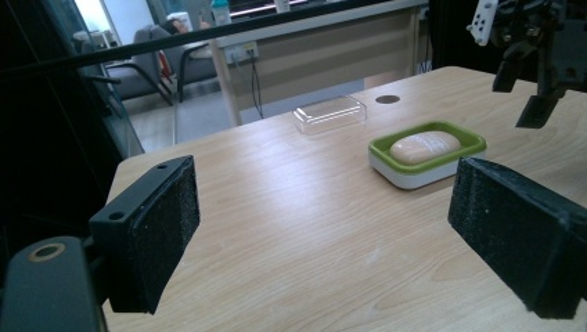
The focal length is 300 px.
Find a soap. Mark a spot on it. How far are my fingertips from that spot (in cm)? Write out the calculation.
Where the fingertips would meet: at (320, 171), depth ≈ 11.2 cm
Soap: at (418, 148), depth ≈ 37.8 cm
Forward = object depth − fingertip depth = 37.8 − 11.2 = 26.6 cm
Right of the fingertips ≈ 14.8 cm
Down from the fingertips ≈ -2.4 cm
Straight-line distance = √(forward² + right² + down²) = √(26.6² + 14.8² + (-2.4)²) = 30.5 cm
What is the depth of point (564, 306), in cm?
6.7
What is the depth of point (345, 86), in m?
1.73
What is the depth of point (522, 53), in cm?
31.5
